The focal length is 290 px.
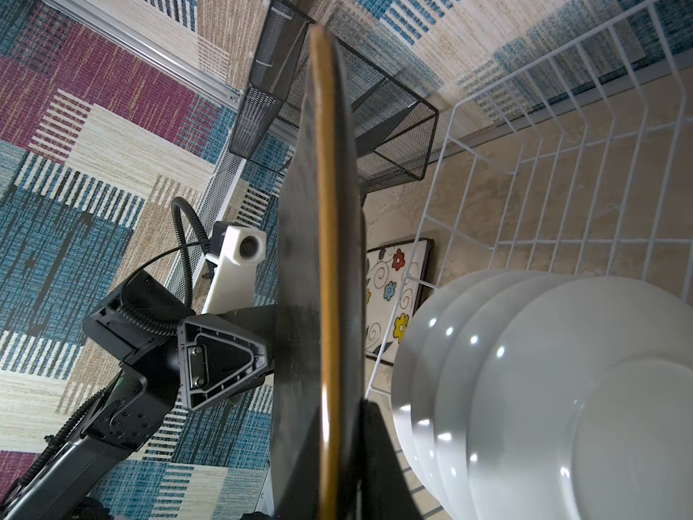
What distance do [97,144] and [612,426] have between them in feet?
2.919

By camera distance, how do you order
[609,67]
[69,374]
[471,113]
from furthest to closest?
[69,374]
[471,113]
[609,67]

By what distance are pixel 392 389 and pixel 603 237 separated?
0.894 feet

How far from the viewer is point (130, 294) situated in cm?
26.7

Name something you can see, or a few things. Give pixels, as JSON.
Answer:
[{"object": "flowered plate", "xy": [393, 288]}]

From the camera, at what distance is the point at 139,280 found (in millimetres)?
280

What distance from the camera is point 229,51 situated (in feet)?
1.911

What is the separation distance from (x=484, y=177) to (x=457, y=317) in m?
0.344

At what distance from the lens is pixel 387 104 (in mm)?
526

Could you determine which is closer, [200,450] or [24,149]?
[24,149]

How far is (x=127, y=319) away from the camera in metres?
0.262

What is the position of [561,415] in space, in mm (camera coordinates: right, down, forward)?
(119, 80, 163)

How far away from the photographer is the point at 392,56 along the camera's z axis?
0.472 metres

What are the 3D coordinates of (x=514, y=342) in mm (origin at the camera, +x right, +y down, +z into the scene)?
(102, 47, 178)

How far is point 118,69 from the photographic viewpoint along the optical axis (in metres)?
0.640

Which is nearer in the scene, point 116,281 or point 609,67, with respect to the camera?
point 609,67

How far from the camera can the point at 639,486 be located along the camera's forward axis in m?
0.158

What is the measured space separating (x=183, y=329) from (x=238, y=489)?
31.12 inches
